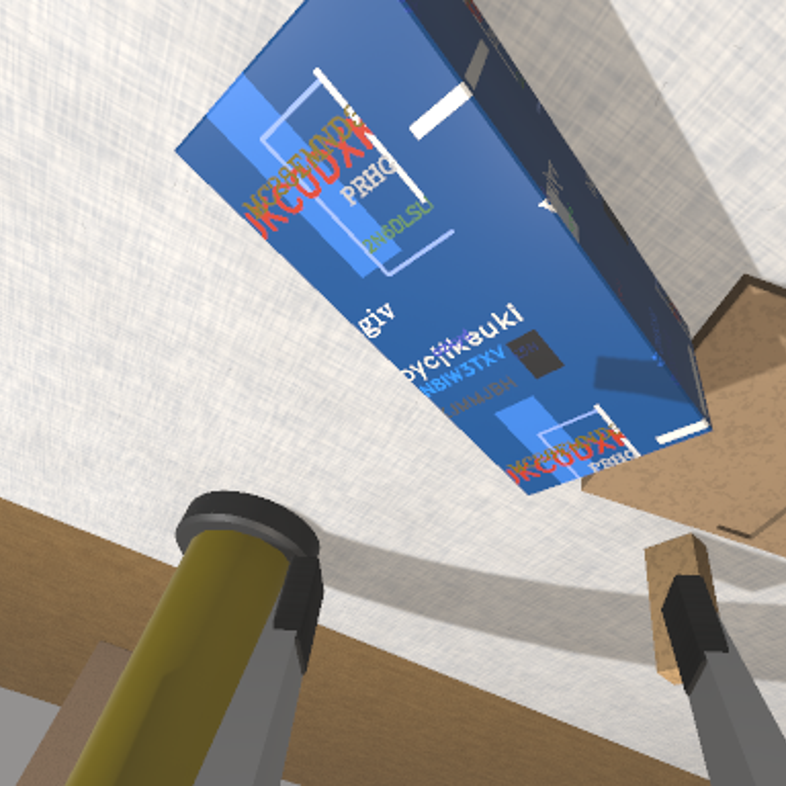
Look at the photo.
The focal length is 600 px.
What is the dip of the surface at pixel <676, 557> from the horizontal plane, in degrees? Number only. 90
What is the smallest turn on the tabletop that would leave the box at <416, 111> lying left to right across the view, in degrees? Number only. 47
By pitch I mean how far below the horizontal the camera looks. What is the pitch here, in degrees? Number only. 45
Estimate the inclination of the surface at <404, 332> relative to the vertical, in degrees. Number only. 90
